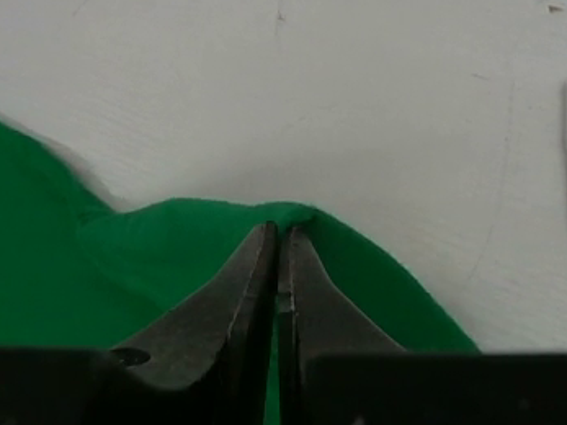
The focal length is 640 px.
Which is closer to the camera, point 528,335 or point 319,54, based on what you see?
point 528,335

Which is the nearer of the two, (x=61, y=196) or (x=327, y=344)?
(x=327, y=344)

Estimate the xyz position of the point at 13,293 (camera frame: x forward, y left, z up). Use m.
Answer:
(0.330, 0.136, -0.040)

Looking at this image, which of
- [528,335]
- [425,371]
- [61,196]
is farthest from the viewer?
[61,196]

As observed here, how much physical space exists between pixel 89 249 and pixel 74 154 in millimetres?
53

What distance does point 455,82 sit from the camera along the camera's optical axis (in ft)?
0.974

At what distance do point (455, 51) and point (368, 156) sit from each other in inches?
2.58

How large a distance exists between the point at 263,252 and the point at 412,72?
201 millimetres

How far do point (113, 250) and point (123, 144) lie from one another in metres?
0.057

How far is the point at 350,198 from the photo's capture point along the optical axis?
11.75 inches

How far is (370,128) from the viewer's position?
30.2 cm

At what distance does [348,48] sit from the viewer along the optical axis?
312mm

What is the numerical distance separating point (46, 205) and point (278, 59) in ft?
0.460

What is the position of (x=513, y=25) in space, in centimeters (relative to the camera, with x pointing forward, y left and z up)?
(29.5, -11.0, 8.9)

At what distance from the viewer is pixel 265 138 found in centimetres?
31.4

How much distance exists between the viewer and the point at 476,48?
0.297m

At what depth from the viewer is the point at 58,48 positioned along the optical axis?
1.156ft

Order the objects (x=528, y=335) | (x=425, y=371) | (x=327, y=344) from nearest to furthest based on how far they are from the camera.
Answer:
(x=425, y=371) → (x=327, y=344) → (x=528, y=335)

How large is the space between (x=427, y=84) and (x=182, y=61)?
127mm

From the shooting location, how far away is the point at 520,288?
274 mm

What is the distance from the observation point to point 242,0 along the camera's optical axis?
1.086 ft

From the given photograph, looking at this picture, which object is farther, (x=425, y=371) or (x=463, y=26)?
(x=463, y=26)

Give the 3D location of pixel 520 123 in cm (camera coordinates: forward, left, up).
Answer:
(28.6, -10.8, 4.1)
